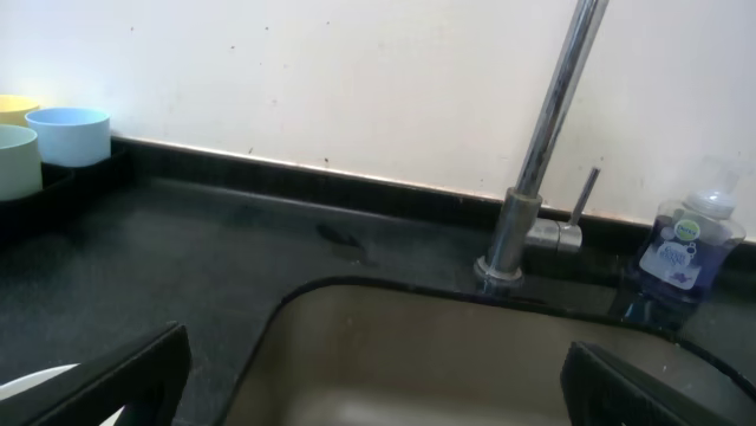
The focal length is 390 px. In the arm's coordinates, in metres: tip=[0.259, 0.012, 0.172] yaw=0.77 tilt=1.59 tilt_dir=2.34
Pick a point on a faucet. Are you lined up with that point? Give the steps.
Faucet: pixel (538, 153)
Where the gripper would land, going straight down: below the image
Error right in the image ≈ 0.155 m
Error up in the image ≈ 0.292 m
Image right, in the arm's axes = (cos(yaw), sin(yaw)) = (cos(0.77), sin(0.77)) = (0.718, 0.696)
Image up, in the arm's axes = (-sin(yaw), cos(yaw)) = (-0.696, 0.718)
Move = error right * image right + error up * image up = 0.155 * (0.718, 0.696) + 0.292 * (-0.696, 0.718) = (-0.092, 0.318) m
New position = tip + move = (0.259, 0.012) + (-0.092, 0.318) = (0.167, 0.330) m
Length of the move = sqrt((-0.092)^2 + 0.318^2) = 0.331 m
Lined up (within 0.02 m)? 0.331 >= 0.02, so no
